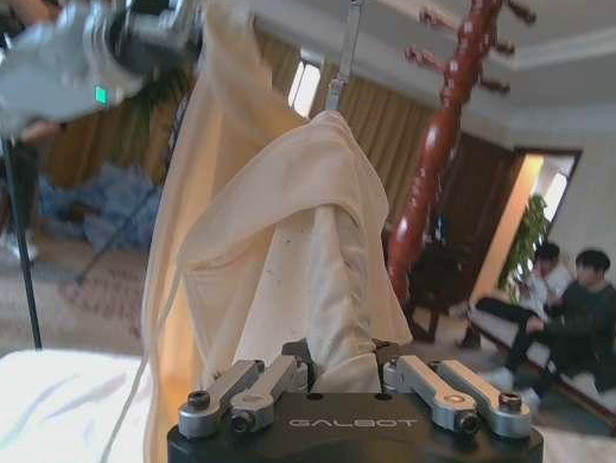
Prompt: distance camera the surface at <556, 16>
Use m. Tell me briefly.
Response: The camera is 3.30 metres from the surface at <556, 16>.

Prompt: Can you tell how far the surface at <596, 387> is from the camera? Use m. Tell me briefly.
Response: Maybe 2.85 metres.

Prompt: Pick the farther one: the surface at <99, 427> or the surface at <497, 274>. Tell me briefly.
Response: The surface at <497, 274> is farther.

